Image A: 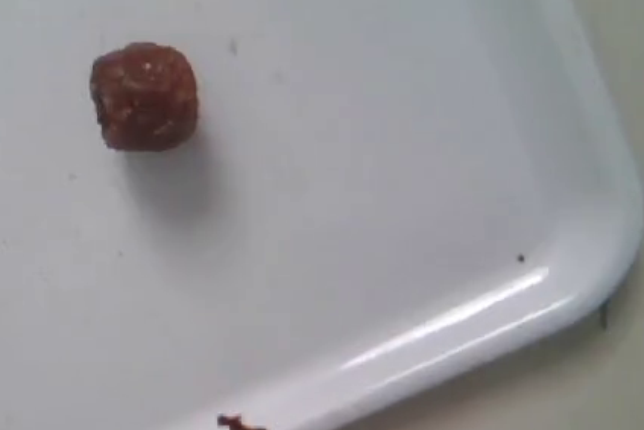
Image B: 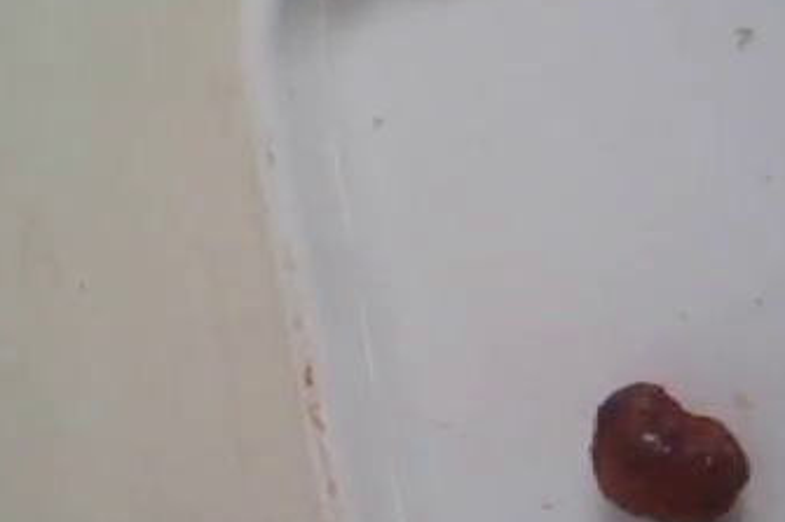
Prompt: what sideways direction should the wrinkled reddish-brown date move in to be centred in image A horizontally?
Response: right

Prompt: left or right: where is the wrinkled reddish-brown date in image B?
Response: right

